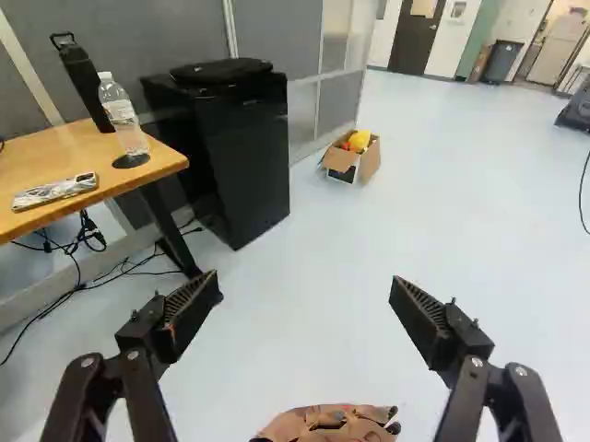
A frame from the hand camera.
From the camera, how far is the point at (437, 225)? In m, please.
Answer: 1.47
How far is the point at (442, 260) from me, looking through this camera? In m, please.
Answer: 1.26
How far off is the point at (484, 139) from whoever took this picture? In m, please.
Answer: 2.59
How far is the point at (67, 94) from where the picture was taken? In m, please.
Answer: 0.80
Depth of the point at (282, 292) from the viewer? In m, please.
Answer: 1.10
